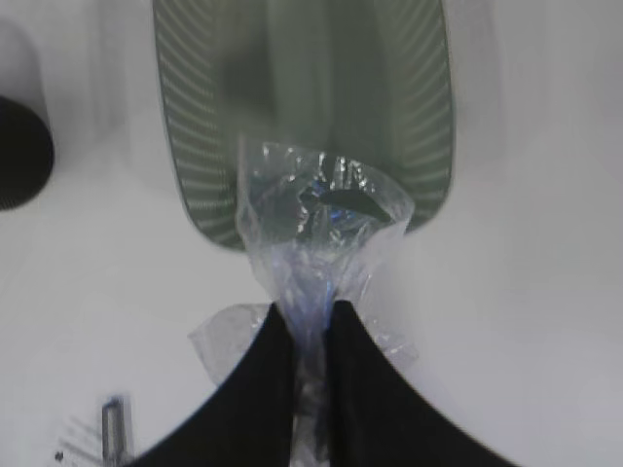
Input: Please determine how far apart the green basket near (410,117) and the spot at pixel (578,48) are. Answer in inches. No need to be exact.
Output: Roughly 5 inches.
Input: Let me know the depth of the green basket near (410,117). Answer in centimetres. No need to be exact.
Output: About 33 centimetres.
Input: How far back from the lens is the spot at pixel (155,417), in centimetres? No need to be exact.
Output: Looks like 35 centimetres.
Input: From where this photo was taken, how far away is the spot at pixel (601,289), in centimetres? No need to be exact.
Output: About 34 centimetres from the camera.
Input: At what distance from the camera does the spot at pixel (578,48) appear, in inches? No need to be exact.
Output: About 13 inches from the camera.
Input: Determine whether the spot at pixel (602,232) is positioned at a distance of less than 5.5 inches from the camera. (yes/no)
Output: No.
